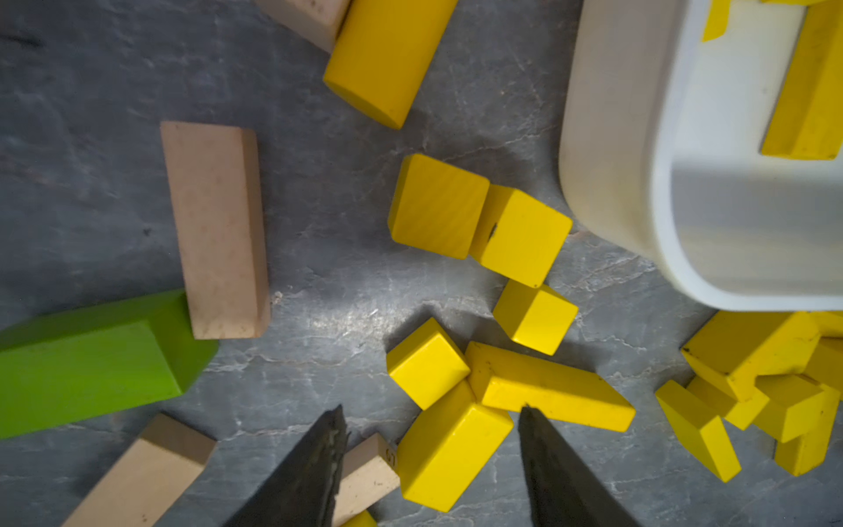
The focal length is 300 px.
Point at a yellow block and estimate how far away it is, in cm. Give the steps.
Location: (451, 451)
Endpoints: (406, 499), (480, 404)
Apparent size = √((480 − 406)² + (499 − 404)²) = 120 px
Physical size ≈ 5.7 cm
Depth = focal length × physical size ÷ apparent size = 300 × 5.7 ÷ 120 = 14.2 cm
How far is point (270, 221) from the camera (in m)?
0.123
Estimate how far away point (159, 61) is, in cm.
10.2
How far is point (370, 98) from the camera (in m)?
0.093
